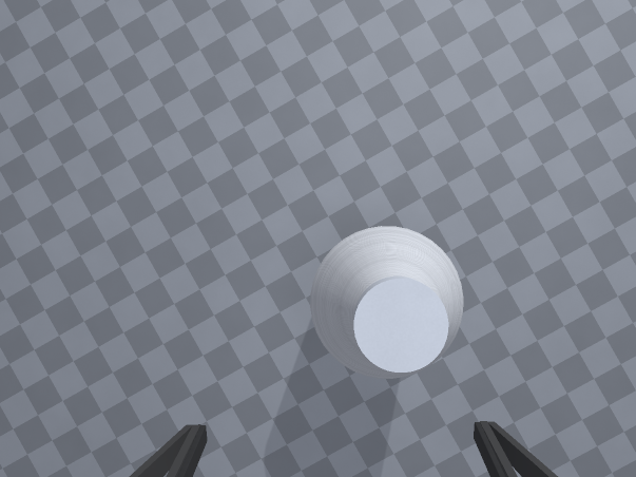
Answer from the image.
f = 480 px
Question: Where along the depth axis is the bottle, counting from the camera?
A. 0.10 m B. 0.15 m C. 0.05 m D. 0.07 m
Answer: B

Question: to point at the point at (x=47, y=453) how must the gripper move in left right and up down
A. left 0.23 m, then up 0.18 m B. right 0.23 m, then down 0.18 m C. right 0.23 m, then up 0.18 m D. left 0.23 m, then down 0.18 m
Answer: D

Question: Right or left: which way to slide the gripper toward the bottle?
A. right B. left
Answer: A

Question: vertical gripper-frame offset to the bottle? Round it.
Answer: Up 0.01 m.

Question: How much should the hand move up or down, in its own frame, to line up with the point at (x=88, y=145)?
A. down 0.05 m B. up 0.05 m
Answer: B

Question: how far left-right is the point at (x=547, y=309) relative to the hand
A. right 0.16 m B. left 0.16 m
Answer: A

Question: What lateral correction lines the TCP up with the point at (x=88, y=145)?
A. left 0.19 m B. right 0.19 m
Answer: A

Question: Would moving the gripper 0.1 m in its pointing direction leave it still before the point at (x=547, y=309)?
A. Yes B. No
Answer: A

